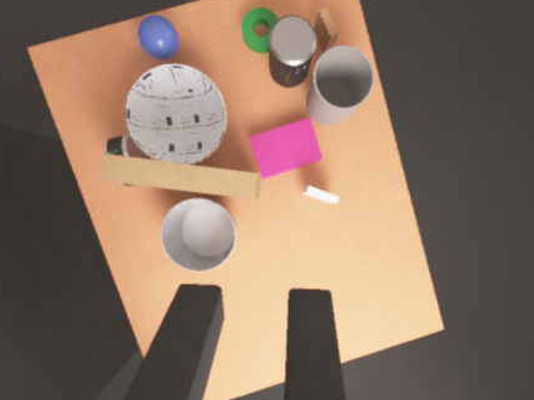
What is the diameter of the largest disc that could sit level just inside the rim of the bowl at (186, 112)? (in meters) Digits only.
0.159
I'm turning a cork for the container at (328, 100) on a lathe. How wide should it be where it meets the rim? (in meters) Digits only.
0.090
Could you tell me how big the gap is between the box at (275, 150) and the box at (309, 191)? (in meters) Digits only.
0.039
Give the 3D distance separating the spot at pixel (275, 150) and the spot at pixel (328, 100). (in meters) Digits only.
0.145
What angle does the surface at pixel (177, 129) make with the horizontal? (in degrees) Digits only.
0
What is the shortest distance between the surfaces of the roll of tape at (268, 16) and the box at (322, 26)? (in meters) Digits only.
0.063
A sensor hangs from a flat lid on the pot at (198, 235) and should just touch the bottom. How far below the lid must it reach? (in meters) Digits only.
0.094
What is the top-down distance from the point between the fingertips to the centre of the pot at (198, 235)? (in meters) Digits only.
0.113
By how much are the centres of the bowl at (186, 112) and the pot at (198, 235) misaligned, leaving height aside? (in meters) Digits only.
0.200
